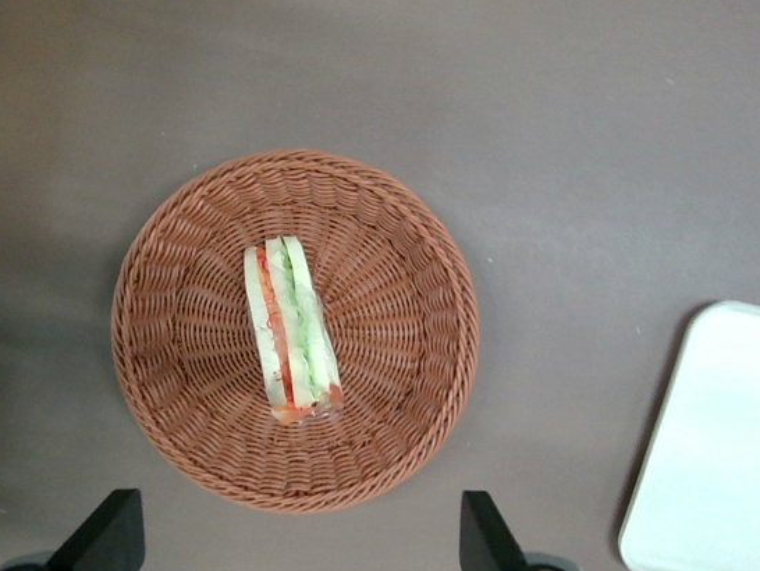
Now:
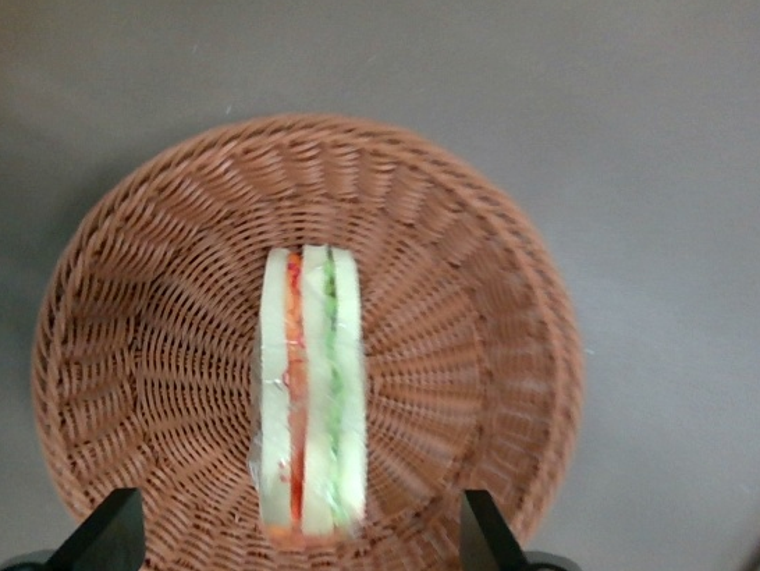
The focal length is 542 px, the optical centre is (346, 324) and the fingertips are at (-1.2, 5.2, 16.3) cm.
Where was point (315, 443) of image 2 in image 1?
[293, 355]
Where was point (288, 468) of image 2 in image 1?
[280, 373]
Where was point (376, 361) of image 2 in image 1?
[336, 305]
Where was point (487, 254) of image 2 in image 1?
[385, 212]
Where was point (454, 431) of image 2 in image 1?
[405, 340]
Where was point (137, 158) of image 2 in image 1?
[144, 214]
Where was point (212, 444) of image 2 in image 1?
[244, 393]
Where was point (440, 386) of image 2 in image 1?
[385, 311]
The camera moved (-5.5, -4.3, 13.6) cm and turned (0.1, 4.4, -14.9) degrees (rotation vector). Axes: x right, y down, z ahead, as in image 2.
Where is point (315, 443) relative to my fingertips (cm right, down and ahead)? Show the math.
Same point in image 1: (293, 355)
Lens distortion: small
Corrected for the turn = (293, 355) rotated by (-0.1, -4.4, 14.9) degrees = (245, 336)
Parallax in y = 336 - 443 = -107 px
Pixels from centre = 336 - 324 = 12 px
Depth = (focal length * move down - pixels from centre * move ahead) / parallax = (542 * (-4.3) - 12 * 13.6) / (-107) = (-2330.6 - 163.2) / (-107) = -2493.8 / (-107) = 23.3 cm
Right of the camera = (x - centre x) * depth / focal length = (315 - 346) * 23.3 / 542 = -1.3 cm
Down from the camera = (y - centre y) * depth / focal length = (443 - 324) * 23.3 / 542 = 5.1 cm
Offset = (right, down, depth) - fingertips = (-1.3, 5.1, 23.3) - (-1.2, 5.2, 16.3) = (-0.1, -0.1, 7.0) cm
Between the fingers? no
